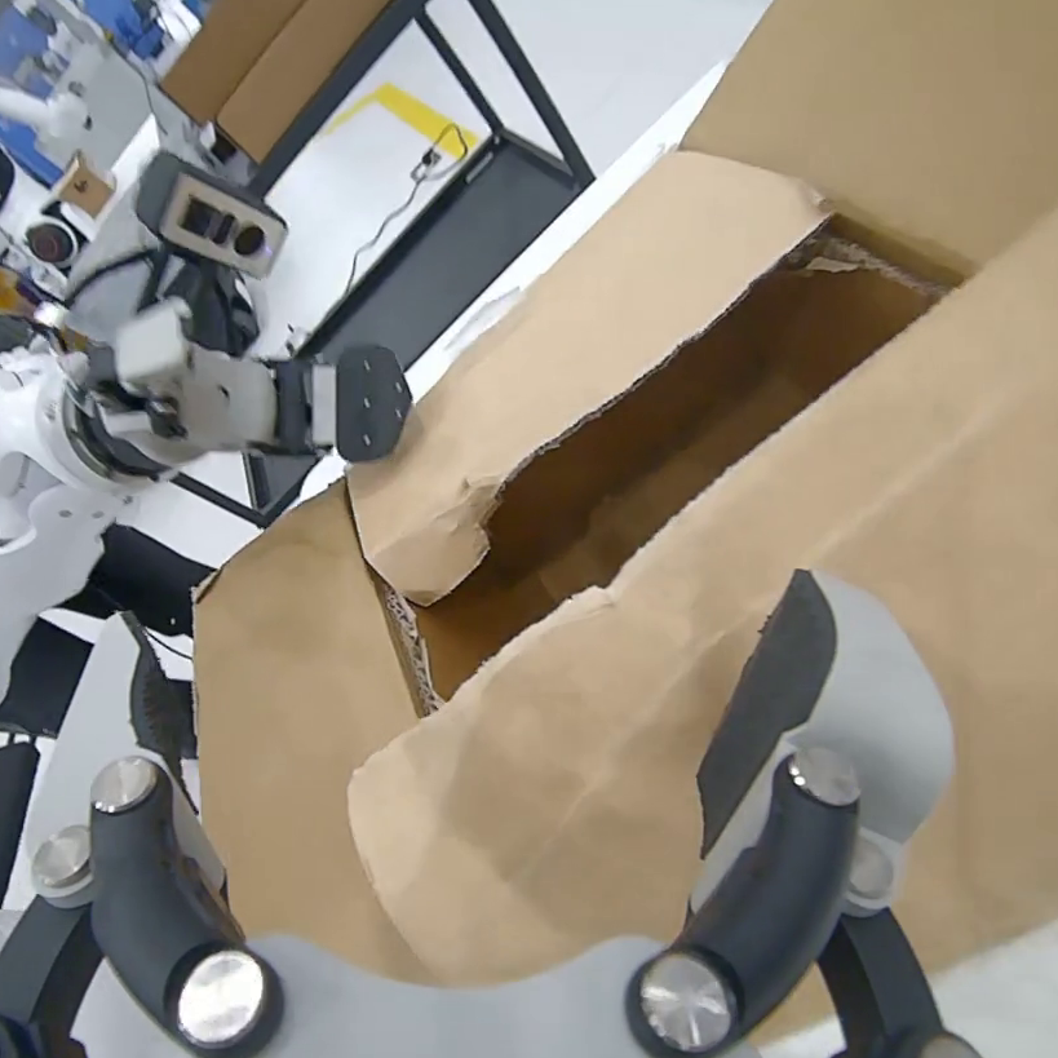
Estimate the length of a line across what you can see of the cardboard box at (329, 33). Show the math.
Actual span ≈ 6.7 cm
Endpoints: (299, 9), (349, 50)
Span in the image = √((349 − 299)² + (50 − 9)²) = 65 px
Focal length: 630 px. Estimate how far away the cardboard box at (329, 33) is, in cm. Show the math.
Distance = focal length × actual span ÷ span in the image = 630 × 6.7 ÷ 65 = 64.9 cm
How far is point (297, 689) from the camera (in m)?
0.296
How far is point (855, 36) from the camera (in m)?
0.222
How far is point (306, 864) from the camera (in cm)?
24.9
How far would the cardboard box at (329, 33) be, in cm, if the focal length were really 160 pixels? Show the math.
Distance = focal length × actual span ÷ span in the image = 160 × 6.7 ÷ 65 = 16.5 cm
